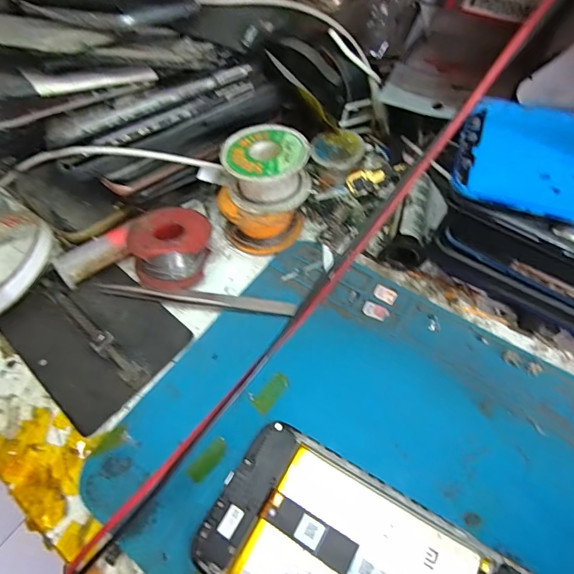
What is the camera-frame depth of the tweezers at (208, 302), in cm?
26.7
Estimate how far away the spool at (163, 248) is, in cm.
27.3
